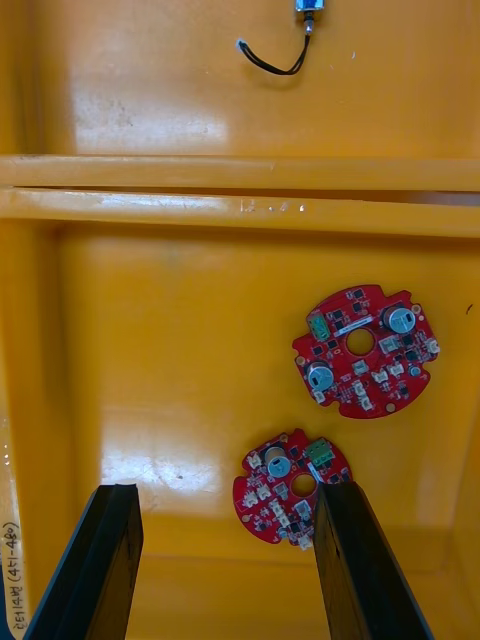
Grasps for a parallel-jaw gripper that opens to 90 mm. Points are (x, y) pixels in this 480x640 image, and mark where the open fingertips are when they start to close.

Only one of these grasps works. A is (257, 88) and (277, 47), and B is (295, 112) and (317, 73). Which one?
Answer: A

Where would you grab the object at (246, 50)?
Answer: [[243, 102], [281, 27]]

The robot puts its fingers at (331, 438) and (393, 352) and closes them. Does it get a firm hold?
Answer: No

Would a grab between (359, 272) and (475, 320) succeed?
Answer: No

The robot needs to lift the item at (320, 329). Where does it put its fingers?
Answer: [[393, 287], [410, 407]]

